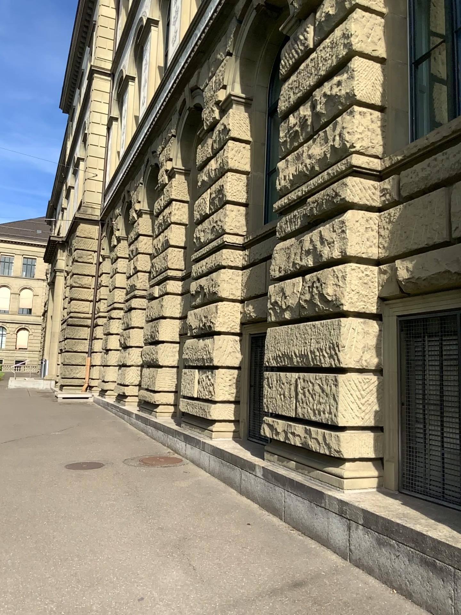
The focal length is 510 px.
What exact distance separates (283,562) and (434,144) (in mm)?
3606

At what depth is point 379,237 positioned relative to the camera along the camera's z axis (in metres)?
4.68

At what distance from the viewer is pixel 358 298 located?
181 inches

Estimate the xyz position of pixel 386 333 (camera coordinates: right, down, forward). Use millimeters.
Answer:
(1438, 303, 4684)

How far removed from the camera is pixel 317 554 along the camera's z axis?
13.4 feet

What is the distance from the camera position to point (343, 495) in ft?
13.9

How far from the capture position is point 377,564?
12.0ft

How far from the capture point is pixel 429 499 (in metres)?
4.22

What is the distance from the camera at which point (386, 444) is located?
14.9 ft

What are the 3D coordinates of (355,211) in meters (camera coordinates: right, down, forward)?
(1.18, -0.84, 4.78)

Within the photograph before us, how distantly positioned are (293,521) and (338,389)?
1293 mm

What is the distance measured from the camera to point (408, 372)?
4.54m

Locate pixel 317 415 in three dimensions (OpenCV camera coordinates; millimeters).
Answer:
(830, 1089, 4855)

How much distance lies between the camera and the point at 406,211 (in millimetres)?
4508
